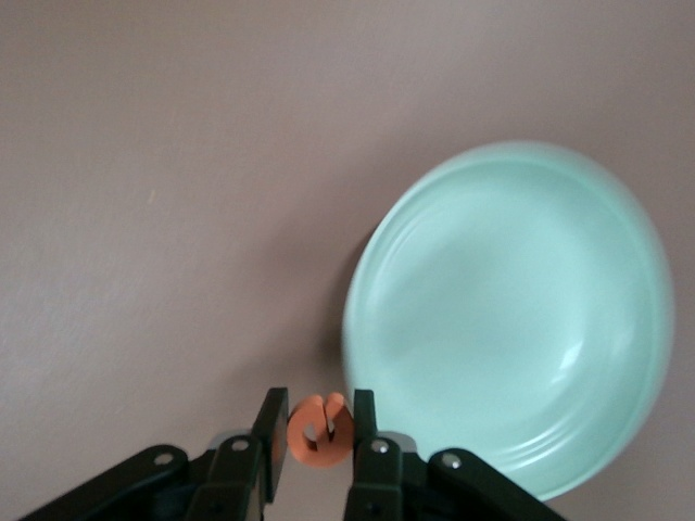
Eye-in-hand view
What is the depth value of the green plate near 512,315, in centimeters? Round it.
It's 25 cm away.
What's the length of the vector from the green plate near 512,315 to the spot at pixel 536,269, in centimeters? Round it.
It's about 3 cm.
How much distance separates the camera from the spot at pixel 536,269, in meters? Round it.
Somewhere near 0.25 m.
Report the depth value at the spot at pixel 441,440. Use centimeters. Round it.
Depth: 24 cm.
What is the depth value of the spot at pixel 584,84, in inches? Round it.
About 11 in from the camera.
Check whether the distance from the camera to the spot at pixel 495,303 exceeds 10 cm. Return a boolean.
True
